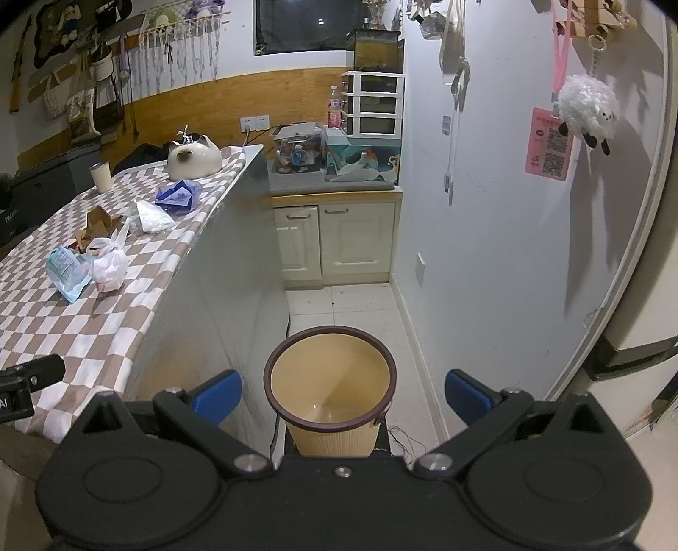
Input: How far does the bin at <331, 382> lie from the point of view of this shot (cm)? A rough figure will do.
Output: 74
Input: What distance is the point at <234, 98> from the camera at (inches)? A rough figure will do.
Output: 57
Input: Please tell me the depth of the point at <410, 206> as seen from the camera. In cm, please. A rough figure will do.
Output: 120
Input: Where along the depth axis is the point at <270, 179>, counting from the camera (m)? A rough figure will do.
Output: 1.37
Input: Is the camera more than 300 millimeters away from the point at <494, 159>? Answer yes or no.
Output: Yes.
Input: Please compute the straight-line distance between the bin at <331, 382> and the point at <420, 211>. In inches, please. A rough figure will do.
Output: 27
